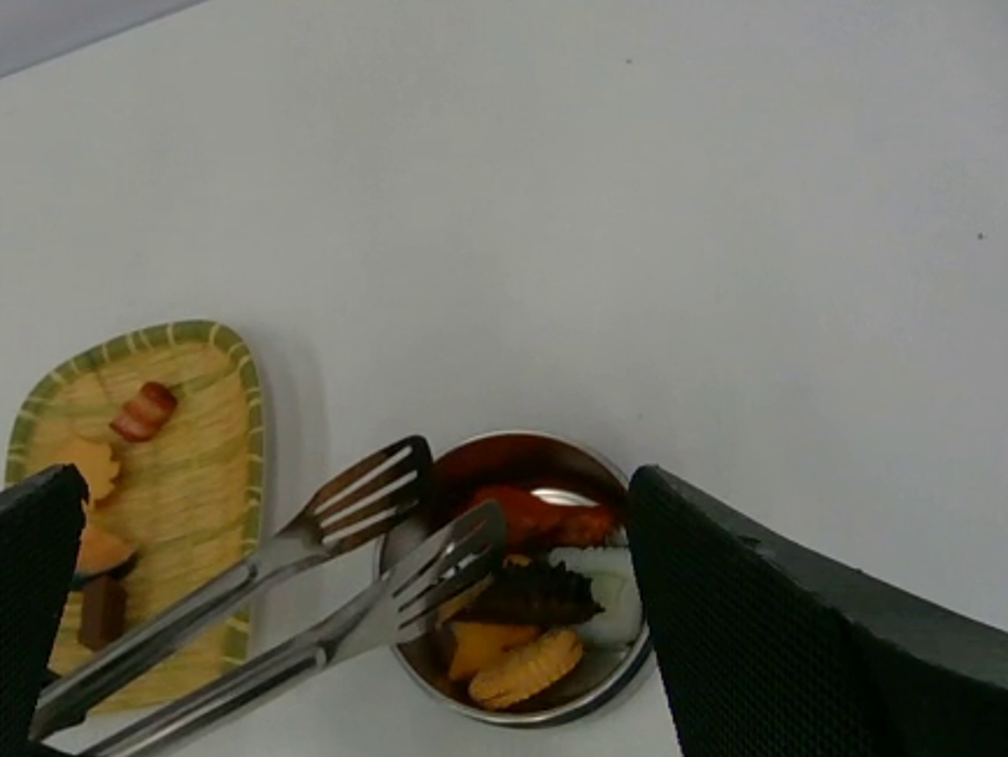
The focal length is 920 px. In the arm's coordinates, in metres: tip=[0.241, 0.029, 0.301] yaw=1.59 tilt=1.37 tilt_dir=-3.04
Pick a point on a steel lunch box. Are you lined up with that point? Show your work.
Steel lunch box: at (538, 713)
Spot straight below the gripper: (600, 681)
Error right in the picture ≈ -0.021 m
Error up in the picture ≈ -0.014 m
Picture right, in the arm's axes = (cos(yaw), sin(yaw)) = (cos(1.59), sin(1.59)) = (-0.019, 1.000)
Picture up, in the arm's axes = (-sin(yaw), cos(yaw)) = (-1.000, -0.019)
Move = error right × picture right + error up × picture up = -0.021 × (-0.019, 1.000) + (-0.014) × (-1.000, -0.019) = (0.014, -0.021) m
New position = tip + move = (0.241, 0.029) + (0.014, -0.021) = (0.255, 0.008) m
Length of the move = √(0.014² + (-0.021)²) = 0.025 m
Lined up (within 0.02 m)? 0.025 ≥ 0.02, so no
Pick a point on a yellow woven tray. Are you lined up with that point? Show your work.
Yellow woven tray: at (208, 369)
Spot straight below the gripper: (600, 681)
Error right in the picture ≈ -0.201 m
Error up in the picture ≈ 0.180 m
Picture right, in the arm's axes = (cos(yaw), sin(yaw)) = (cos(1.59), sin(1.59)) = (-0.019, 1.000)
Picture up, in the arm's axes = (-sin(yaw), cos(yaw)) = (-1.000, -0.019)
Move = error right × picture right + error up × picture up = -0.201 × (-0.019, 1.000) + 0.180 × (-1.000, -0.019) = (-0.176, -0.204) m
New position = tip + move = (0.241, 0.029) + (-0.176, -0.204) = (0.065, -0.175) m
Length of the move = √((-0.176)² + (-0.204)²) = 0.269 m
Lined up (within 0.02 m)? 0.269 ≥ 0.02, so no
